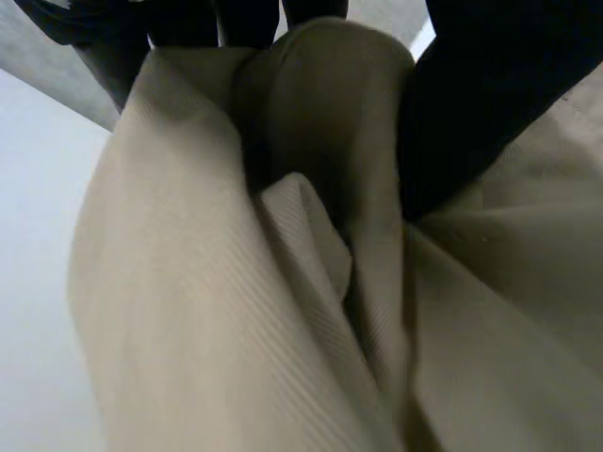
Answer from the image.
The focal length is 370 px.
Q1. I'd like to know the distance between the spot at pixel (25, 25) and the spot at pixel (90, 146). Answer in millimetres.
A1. about 158 millimetres

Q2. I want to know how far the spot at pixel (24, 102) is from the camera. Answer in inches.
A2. about 17.4 inches

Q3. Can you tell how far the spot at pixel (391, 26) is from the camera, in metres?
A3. about 0.492 metres

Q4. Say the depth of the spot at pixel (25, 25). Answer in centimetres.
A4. about 44.0 centimetres

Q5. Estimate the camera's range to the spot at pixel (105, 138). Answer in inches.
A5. about 18.4 inches

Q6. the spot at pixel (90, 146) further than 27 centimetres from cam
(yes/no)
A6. yes

